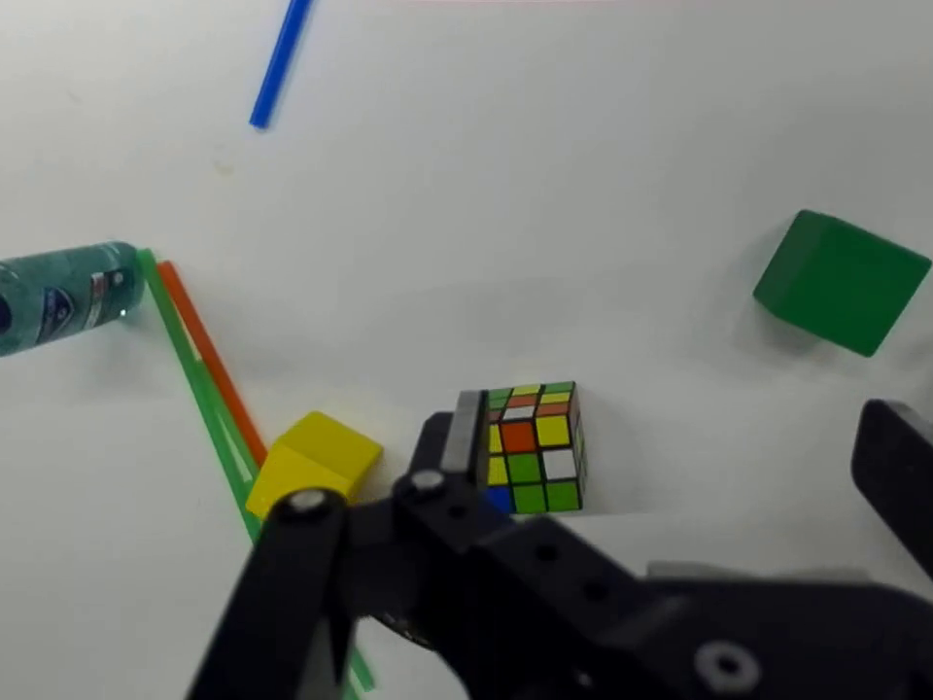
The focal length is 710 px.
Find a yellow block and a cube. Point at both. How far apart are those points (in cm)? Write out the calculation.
Yellow block: pixel (324, 455), depth ≈ 39.6 cm
Cube: pixel (842, 278), depth ≈ 32.1 cm
Offset in the image plane ≈ 27.1 cm
Depth offset = 39.6 - 32.1 = 7.5 cm
Distance = √(offset in the image plane² + depth offset²) = √(27.1² + 7.5²) = 28.1 cm
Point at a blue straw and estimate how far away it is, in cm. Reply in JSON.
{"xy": [263, 103], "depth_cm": 37.7}
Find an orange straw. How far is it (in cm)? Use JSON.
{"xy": [168, 273], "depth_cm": 40.8}
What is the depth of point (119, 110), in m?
0.386
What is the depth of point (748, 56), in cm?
34.7
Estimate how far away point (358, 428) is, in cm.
42.0
